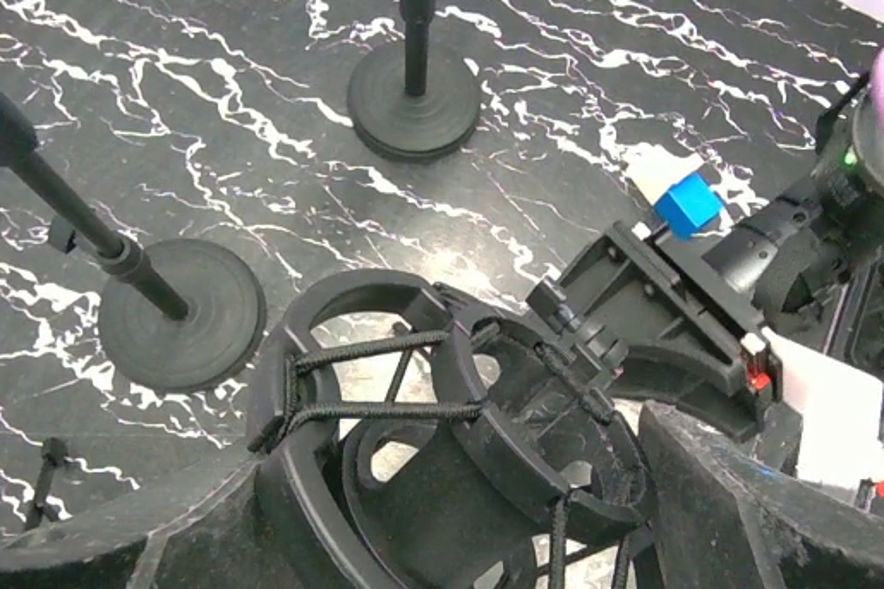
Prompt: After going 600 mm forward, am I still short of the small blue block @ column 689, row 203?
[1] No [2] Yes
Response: [1] No

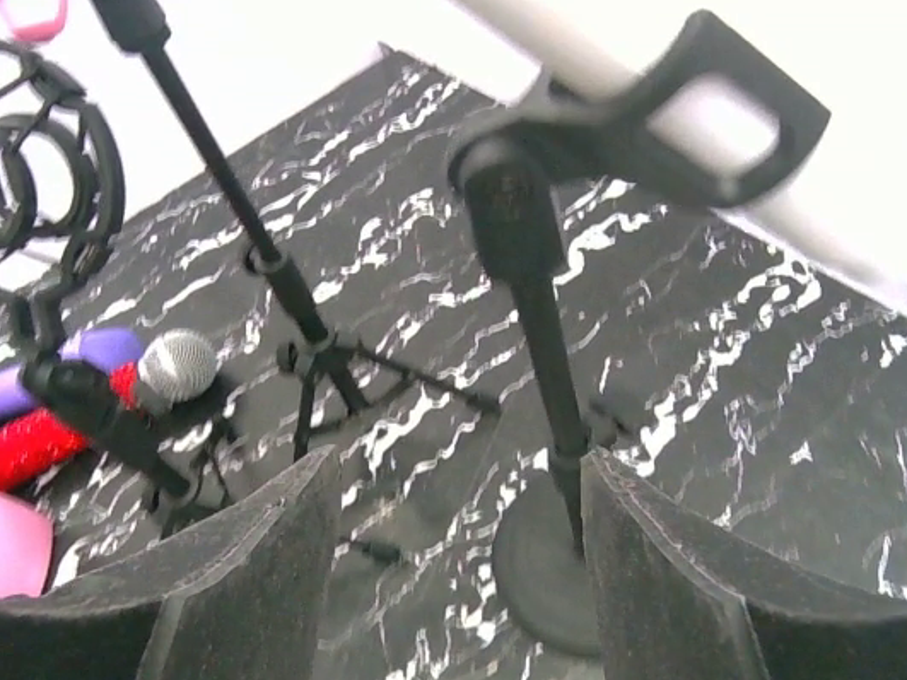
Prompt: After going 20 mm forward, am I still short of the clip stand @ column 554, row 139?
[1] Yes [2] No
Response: [1] Yes

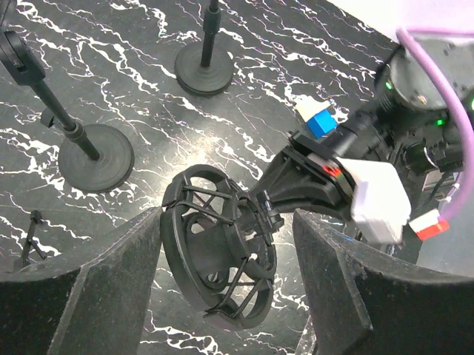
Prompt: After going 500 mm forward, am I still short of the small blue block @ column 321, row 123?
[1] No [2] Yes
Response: [1] No

